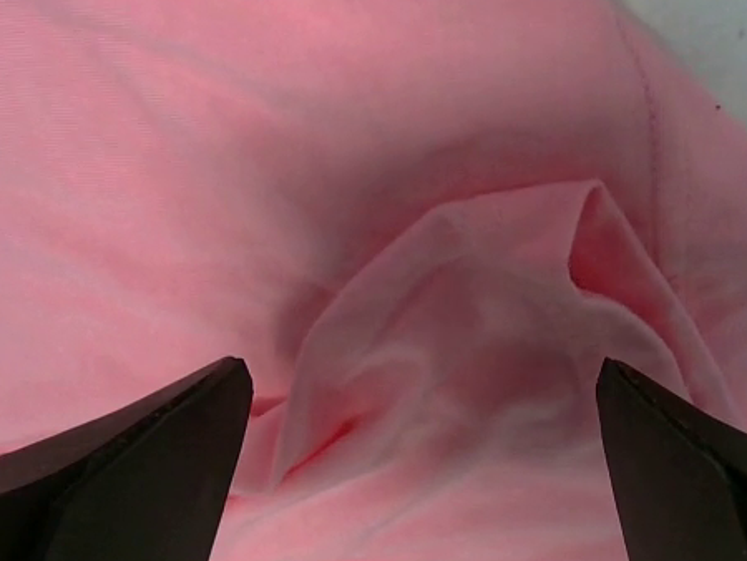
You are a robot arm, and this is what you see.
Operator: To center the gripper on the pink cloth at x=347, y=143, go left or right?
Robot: Pretty sure it's left.
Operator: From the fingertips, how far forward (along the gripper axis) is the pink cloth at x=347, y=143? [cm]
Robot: Looks like 2.9 centimeters.
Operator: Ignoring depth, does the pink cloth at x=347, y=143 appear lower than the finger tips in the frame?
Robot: No.
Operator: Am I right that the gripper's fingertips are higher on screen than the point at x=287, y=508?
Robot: Yes.
